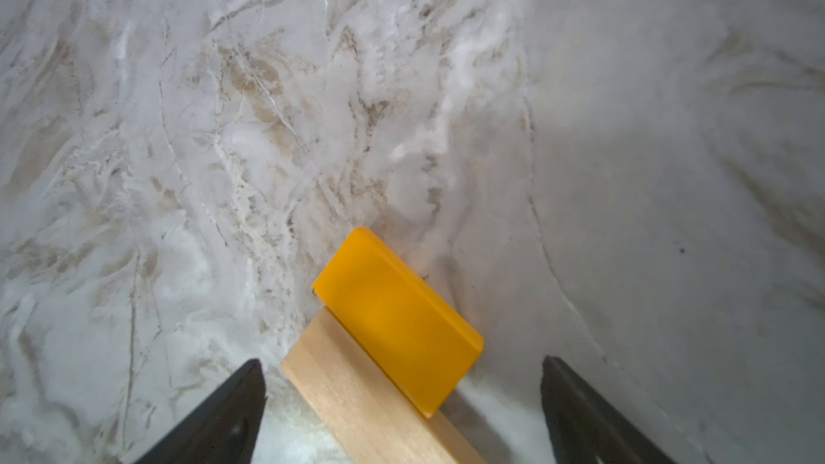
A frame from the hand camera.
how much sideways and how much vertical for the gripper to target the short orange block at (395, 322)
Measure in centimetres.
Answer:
Left: 0.4 cm, up: 0.6 cm
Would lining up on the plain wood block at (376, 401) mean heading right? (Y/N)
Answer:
N
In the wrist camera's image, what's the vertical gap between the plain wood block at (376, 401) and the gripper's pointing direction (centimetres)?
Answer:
Down: 1.6 cm
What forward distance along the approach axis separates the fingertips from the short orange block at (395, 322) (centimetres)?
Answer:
1.4 cm
